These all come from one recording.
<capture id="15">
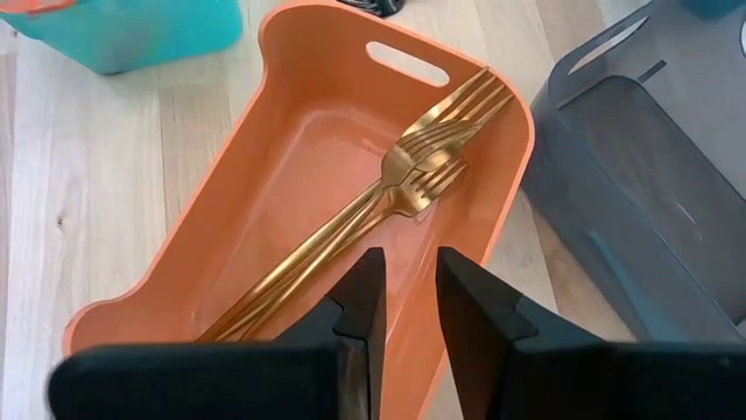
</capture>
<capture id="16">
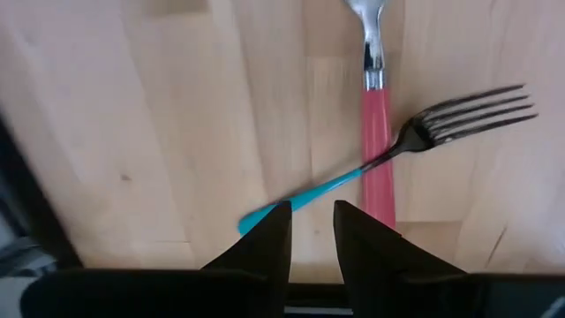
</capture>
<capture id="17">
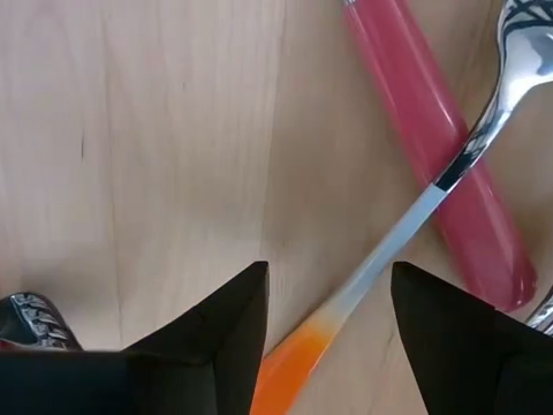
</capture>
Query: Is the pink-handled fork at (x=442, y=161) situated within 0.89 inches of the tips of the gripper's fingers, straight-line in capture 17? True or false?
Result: False
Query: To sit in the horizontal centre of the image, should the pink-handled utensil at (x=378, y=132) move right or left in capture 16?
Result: left
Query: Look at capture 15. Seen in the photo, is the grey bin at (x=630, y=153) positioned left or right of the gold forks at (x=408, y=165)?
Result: right
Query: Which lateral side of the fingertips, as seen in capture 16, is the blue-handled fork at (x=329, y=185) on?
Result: right
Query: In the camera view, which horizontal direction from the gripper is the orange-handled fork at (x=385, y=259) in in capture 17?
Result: right
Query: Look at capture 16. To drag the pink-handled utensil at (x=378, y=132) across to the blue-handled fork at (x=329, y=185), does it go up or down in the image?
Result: down
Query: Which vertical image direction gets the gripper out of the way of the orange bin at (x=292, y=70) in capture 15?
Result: down
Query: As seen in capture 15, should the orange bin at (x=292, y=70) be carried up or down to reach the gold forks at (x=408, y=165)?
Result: down
